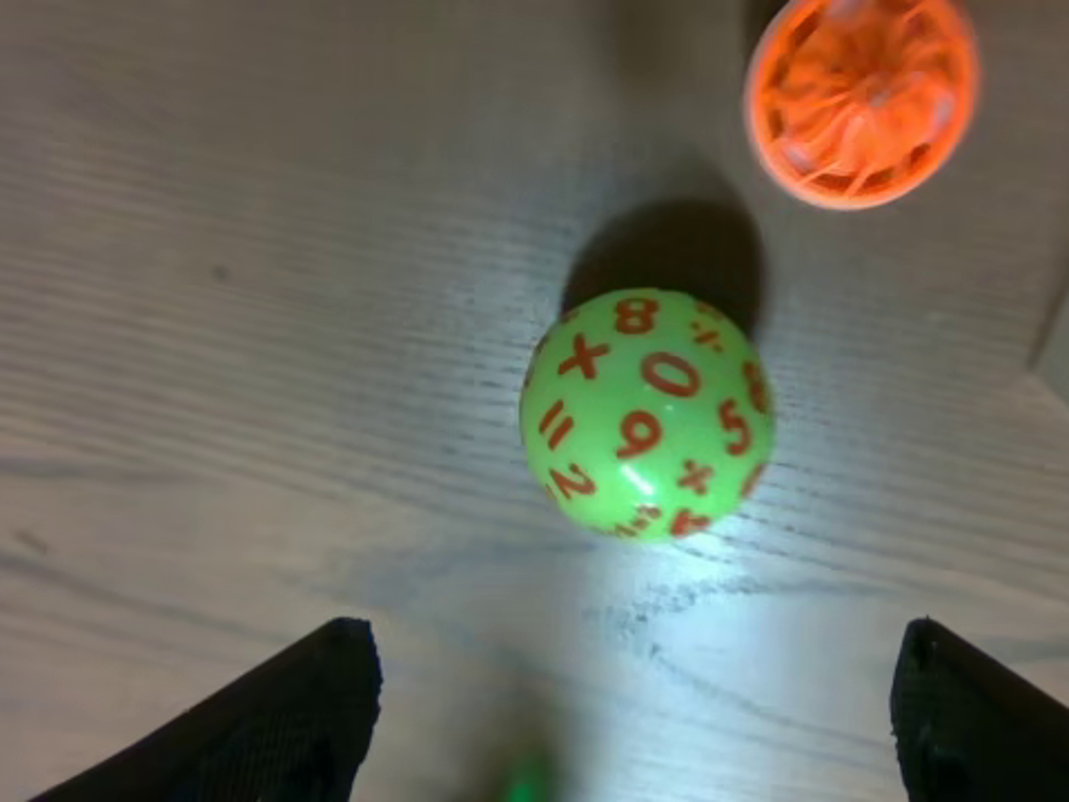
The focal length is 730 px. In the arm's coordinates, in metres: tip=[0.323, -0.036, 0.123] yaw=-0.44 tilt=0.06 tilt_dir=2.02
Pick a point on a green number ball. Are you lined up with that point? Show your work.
Green number ball: pixel (649, 402)
Where the gripper would land: (632, 424)
Offset right in the image ~ 0.003 m
Offset up in the image ~ 0.005 m
Image right, in the arm's axes = (cos(yaw), sin(yaw)) = (cos(-0.44), sin(-0.44)) = (0.905, -0.426)
Image up, in the arm's axes = (-sin(yaw), cos(yaw)) = (0.426, 0.905)
Move = offset right * image right + offset up * image up = 0.003 * (0.905, -0.426) + 0.005 * (0.426, 0.905) = (0.005, 0.003) m
Goal = tip + move = (0.323, -0.036) + (0.005, 0.003) = (0.328, -0.033) m
Distance to move = sqrt(0.005**2 + 0.003**2) = 0.006 m
Lined up (within 0.02 m)? 0.006 < 0.02, so yes
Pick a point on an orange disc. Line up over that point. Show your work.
Orange disc: pixel (862, 81)
Where the gripper would land: (632, 424)
Offset right in the image ~ 0.049 m
Offset up in the image ~ 0.070 m
Image right, in the arm's axes = (cos(yaw), sin(yaw)) = (cos(-0.44), sin(-0.44)) = (0.905, -0.426)
Image up, in the arm's axes = (-sin(yaw), cos(yaw)) = (0.426, 0.905)
Move = offset right * image right + offset up * image up = 0.049 * (0.905, -0.426) + 0.070 * (0.426, 0.905) = (0.074, 0.042) m
Goal = tip + move = (0.323, -0.036) + (0.074, 0.042) = (0.397, 0.006) m
Distance to move = sqrt(0.074**2 + 0.042**2) = 0.085 m
Lined up before moving (within 0.02 m)? 0.085 >= 0.02, so no
